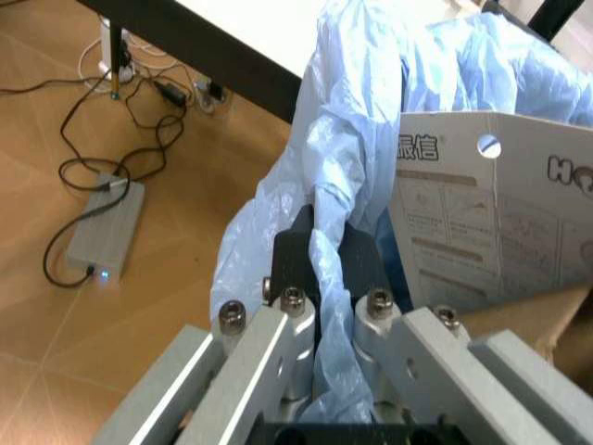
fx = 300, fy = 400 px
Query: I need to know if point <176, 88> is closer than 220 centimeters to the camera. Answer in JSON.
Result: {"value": true}
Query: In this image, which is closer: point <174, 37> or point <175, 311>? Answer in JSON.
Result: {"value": "point <174, 37>"}
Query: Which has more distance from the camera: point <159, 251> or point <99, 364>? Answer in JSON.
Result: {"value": "point <159, 251>"}
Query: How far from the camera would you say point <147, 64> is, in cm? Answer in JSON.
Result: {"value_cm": 132.6}
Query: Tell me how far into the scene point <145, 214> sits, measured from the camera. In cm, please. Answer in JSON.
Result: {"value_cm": 98.1}
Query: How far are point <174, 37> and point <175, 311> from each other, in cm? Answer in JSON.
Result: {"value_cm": 73.9}
